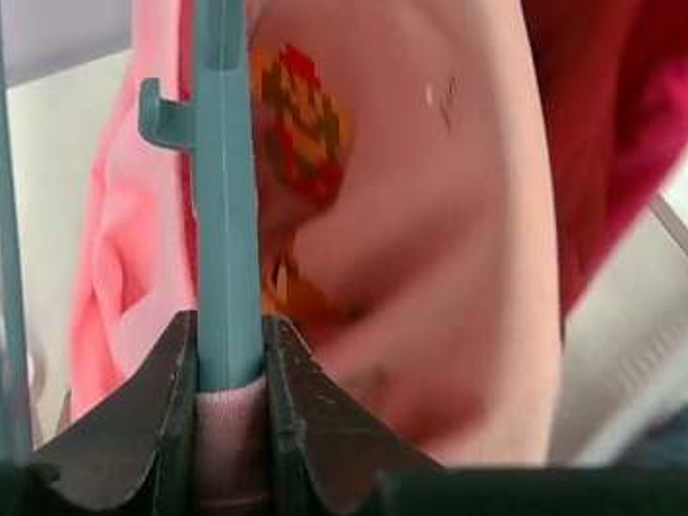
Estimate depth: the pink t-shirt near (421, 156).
252 millimeters

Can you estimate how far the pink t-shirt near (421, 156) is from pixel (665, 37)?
133 millimeters

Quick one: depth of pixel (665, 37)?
316 millimeters

